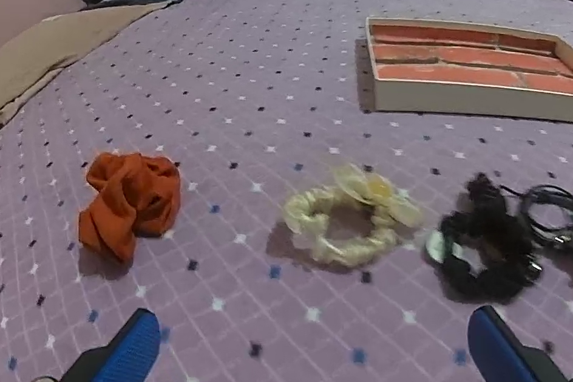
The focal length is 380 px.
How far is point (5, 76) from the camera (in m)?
0.53
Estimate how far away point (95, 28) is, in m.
0.73
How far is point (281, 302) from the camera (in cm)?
20.5
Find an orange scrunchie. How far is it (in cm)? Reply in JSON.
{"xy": [136, 198], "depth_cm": 21.7}
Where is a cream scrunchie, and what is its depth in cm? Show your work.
Location: (309, 209)
Opposite edges: (298, 247), (396, 190)
Size in the image = sqrt((396 - 298)^2 + (247 - 190)^2) = 113 px
True size: about 7.2 cm
Depth = focal length * true size / size in the image = 380 * 7.2 / 113 = 24.2 cm
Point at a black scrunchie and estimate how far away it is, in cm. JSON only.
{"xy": [491, 223], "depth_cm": 21.4}
